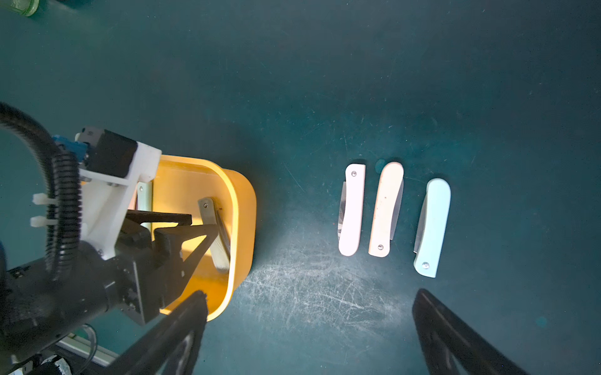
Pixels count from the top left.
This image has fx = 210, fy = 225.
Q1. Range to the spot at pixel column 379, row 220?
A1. Approx. 23.4 centimetres

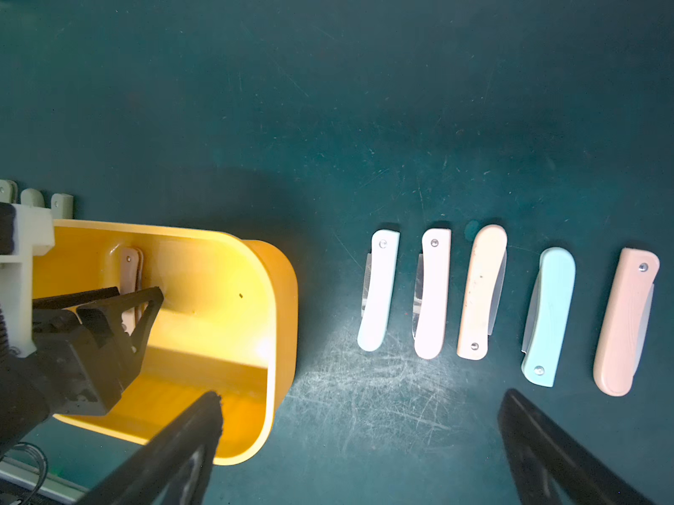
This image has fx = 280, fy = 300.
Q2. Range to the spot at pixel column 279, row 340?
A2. Approx. 20.9 centimetres

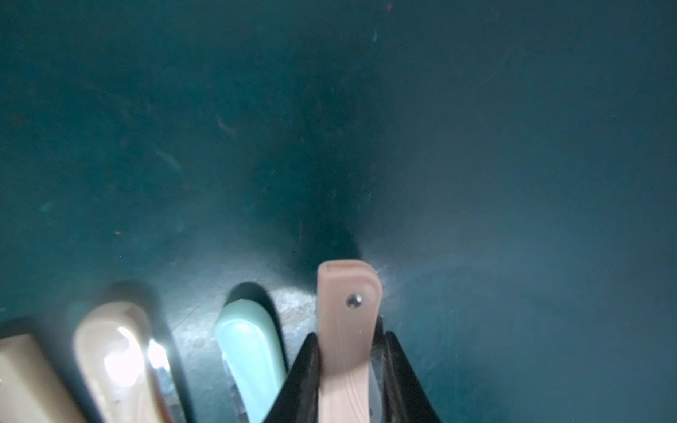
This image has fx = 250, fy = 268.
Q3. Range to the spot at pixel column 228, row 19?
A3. Approx. 8.5 centimetres

